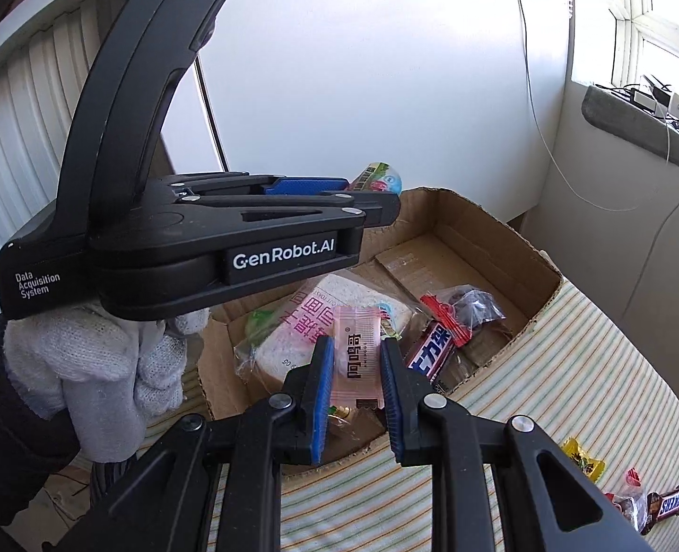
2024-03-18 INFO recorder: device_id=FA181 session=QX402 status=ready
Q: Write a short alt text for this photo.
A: Grippers handling packaged snacks over a cardboard box
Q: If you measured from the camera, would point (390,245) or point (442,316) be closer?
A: point (442,316)
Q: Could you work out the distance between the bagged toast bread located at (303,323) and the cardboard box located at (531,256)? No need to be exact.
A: 187 mm
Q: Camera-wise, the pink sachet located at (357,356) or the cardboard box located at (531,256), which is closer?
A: the pink sachet
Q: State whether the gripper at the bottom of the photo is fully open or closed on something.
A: Closed on a small pink packet
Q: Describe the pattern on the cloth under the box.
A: Thin multicoloured stripes
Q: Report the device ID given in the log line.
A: FA181
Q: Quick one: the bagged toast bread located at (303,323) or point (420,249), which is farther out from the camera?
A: point (420,249)
